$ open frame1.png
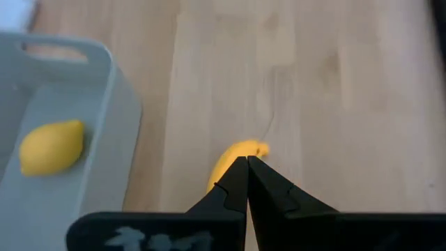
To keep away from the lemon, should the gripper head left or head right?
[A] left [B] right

B

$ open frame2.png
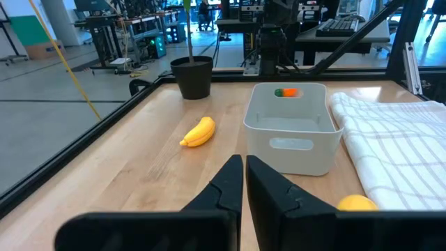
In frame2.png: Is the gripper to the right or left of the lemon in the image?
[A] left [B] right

A

